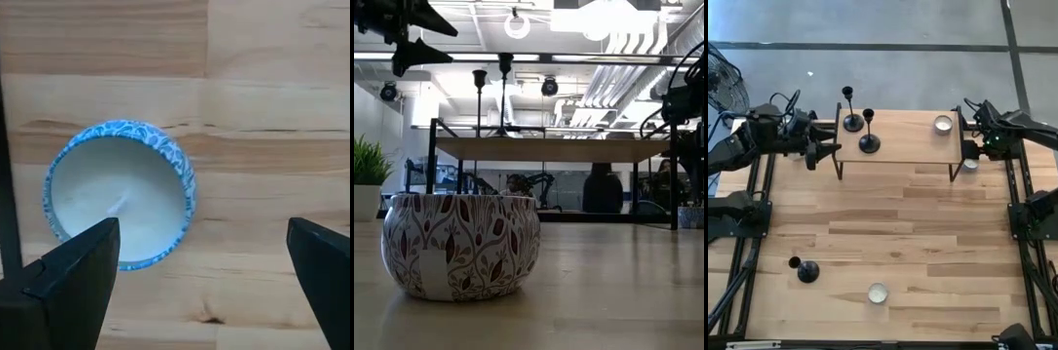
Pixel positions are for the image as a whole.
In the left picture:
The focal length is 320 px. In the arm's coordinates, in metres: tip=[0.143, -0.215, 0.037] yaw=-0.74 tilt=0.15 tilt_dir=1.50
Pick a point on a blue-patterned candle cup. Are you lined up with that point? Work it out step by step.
Blue-patterned candle cup: pixel (121, 206)
Going straight down, the gripper lands at: (211, 186)
Offset right in the image ~ -0.038 m
Offset up in the image ~ -0.001 m
Image right, in the arm's axes = (cos(yaw), sin(yaw)) = (cos(-0.74), sin(-0.74)) = (0.738, -0.674)
Image up, in the arm's axes = (-sin(yaw), cos(yaw)) = (0.674, 0.738)
Move = offset right * image right + offset up * image up = -0.038 * (0.738, -0.674) + (-0.001) * (0.674, 0.738) = (-0.029, 0.025) m
Target = tip + move = (0.143, -0.215) + (-0.029, 0.025) = (0.114, -0.190) m
Length of the move = sqrt((-0.029)**2 + 0.025**2) = 0.038 m
Lined up (within 0.02 m)? 0.038 >= 0.02, so no
